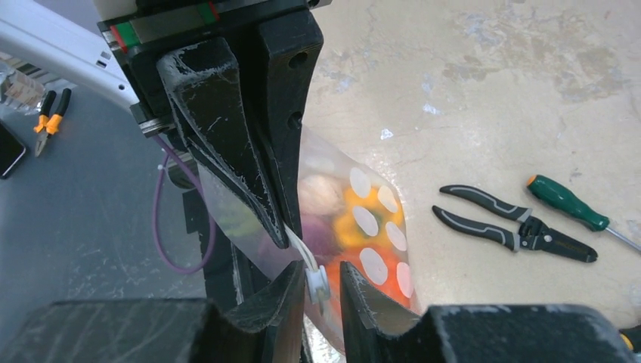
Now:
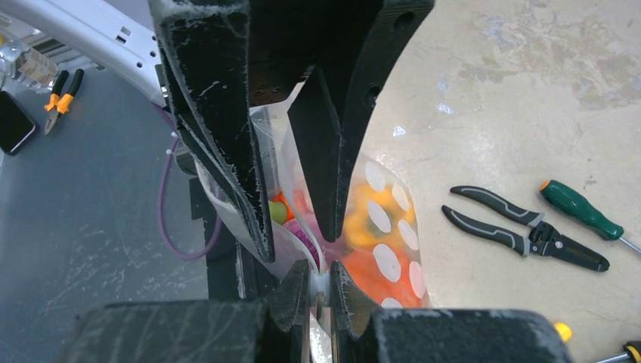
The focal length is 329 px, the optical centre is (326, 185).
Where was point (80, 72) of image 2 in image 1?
[67, 92]
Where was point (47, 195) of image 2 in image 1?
[42, 217]
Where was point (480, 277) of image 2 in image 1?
[473, 274]
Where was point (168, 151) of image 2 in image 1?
[160, 166]
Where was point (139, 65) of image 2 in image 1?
[121, 87]
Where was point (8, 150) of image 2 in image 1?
[1, 174]
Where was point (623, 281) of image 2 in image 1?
[612, 270]
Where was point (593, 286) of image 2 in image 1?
[583, 277]
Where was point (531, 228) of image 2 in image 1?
[520, 223]
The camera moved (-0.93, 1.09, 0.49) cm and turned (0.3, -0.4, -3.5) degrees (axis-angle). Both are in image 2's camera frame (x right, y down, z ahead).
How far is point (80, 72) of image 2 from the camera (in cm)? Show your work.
In image 1: (67, 92)
Lens distortion: small
Without the rotation = (67, 92) rotated by (-0.3, 0.4, 3.5) degrees = (77, 79)
Shift in y = 79 - 72 = 7 px, too small to triangulate
Estimated depth ≈ 62.8 cm
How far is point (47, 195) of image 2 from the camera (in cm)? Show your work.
In image 1: (42, 217)
Lens distortion: small
Without the rotation = (42, 217) rotated by (-0.3, 0.4, 3.5) degrees = (44, 201)
Shift in y = 201 - 195 = 6 px, too small to triangulate
Estimated depth ≈ 55.2 cm
